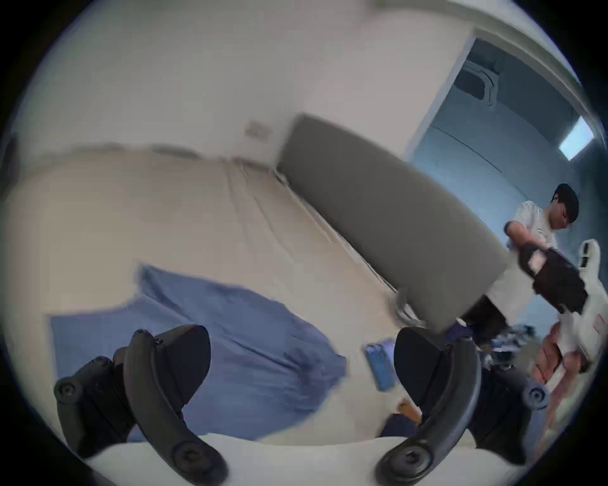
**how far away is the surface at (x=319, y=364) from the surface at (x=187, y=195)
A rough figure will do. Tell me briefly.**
I'd say 29 inches.

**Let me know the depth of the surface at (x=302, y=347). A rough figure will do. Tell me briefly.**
15 inches from the camera.

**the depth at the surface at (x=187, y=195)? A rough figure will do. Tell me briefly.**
Roughly 24 inches.

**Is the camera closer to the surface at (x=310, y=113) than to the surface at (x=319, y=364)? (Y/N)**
N.

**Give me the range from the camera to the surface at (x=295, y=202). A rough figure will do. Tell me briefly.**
Approximately 41 inches.

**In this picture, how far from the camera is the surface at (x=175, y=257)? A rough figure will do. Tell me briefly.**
Approximately 16 inches.

